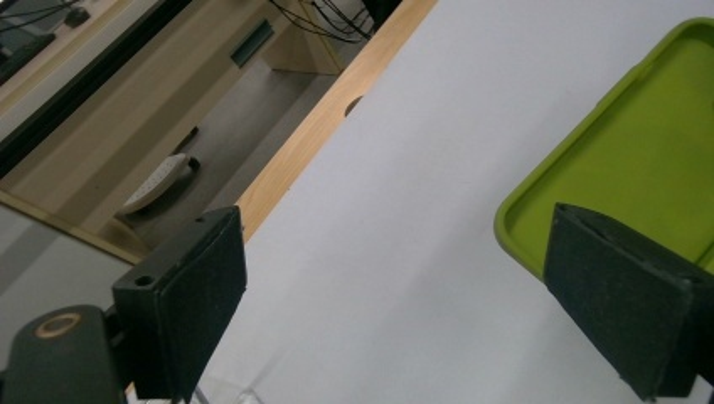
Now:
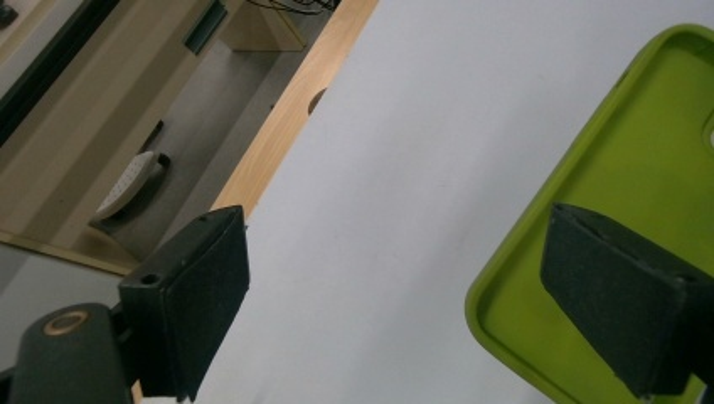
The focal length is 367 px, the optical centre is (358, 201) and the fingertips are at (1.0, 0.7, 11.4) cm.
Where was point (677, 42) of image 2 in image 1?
[695, 34]
